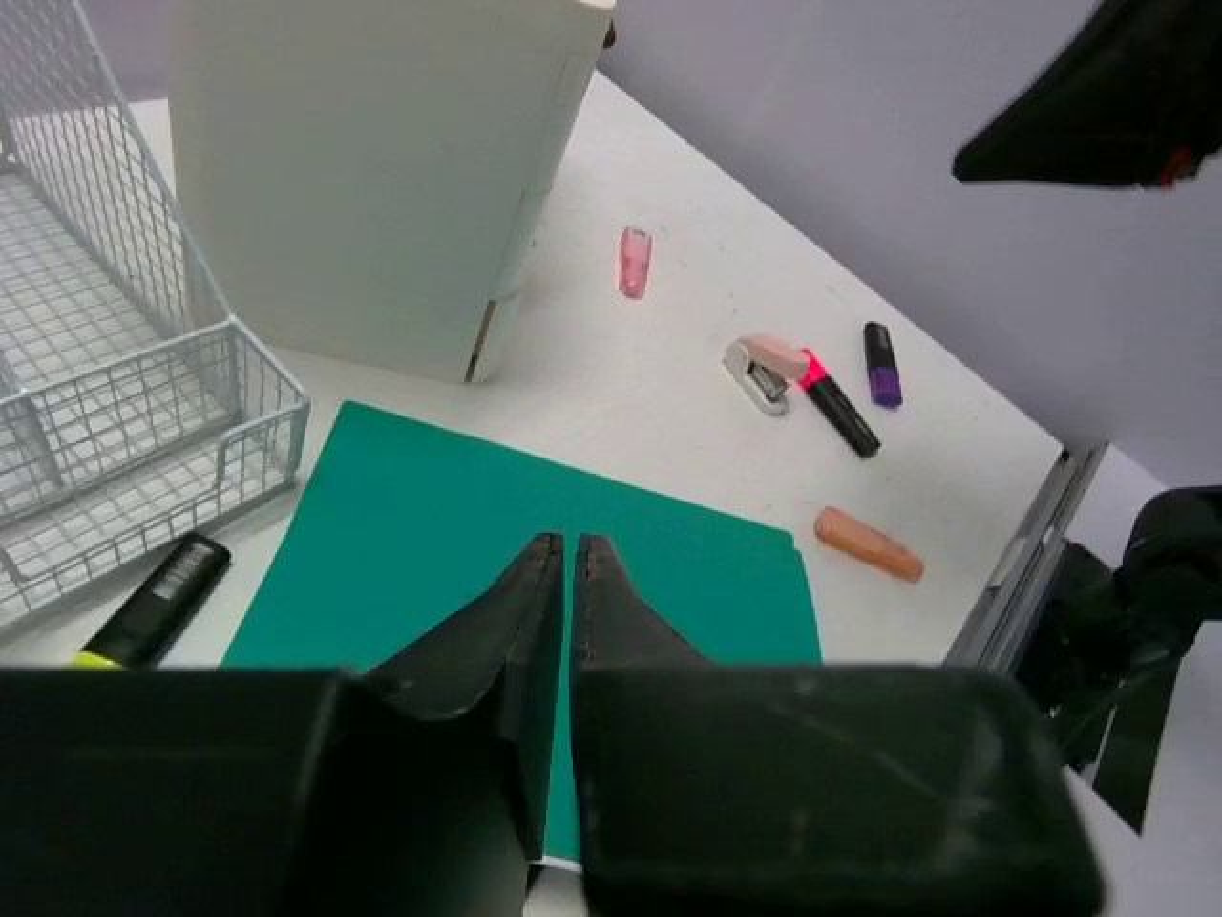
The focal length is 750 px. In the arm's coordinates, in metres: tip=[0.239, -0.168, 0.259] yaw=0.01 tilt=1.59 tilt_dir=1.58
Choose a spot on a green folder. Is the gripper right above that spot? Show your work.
Green folder: at (417, 511)
Spot straight below the gripper: (393, 846)
Error right in the picture ≈ -0.018 m, ignoring height (the point only appears right of the landing spot because of the viewpoint)
Error up in the picture ≈ 0.173 m
Picture right, in the arm's axes = (cos(yaw), sin(yaw)) = (cos(0.01), sin(0.01)) = (1.000, 0.010)
Picture up, in the arm's axes = (-sin(yaw), cos(yaw)) = (-0.010, 1.000)
Move = error right × picture right + error up × picture up = -0.018 × (1.000, 0.010) + 0.173 × (-0.010, 1.000) = (-0.020, 0.173) m
Goal = tip + move = (0.239, -0.168) + (-0.020, 0.173) = (0.219, 0.005) m
Distance to move = √((-0.020)² + 0.173²) = 0.174 m
Lined up (within 0.02 m)? 0.174 ≥ 0.02, so no
